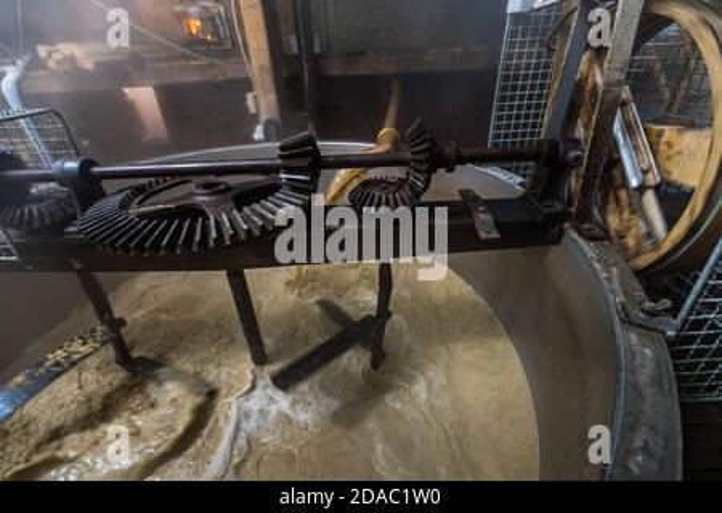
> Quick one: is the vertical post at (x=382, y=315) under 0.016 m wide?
No.
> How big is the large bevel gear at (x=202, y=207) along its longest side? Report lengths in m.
0.428
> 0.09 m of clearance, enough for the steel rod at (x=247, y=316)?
Yes.
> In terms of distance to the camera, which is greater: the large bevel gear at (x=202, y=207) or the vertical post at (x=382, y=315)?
vertical post
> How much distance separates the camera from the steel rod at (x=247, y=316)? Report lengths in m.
1.058
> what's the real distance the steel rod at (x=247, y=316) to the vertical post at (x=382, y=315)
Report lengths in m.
0.337
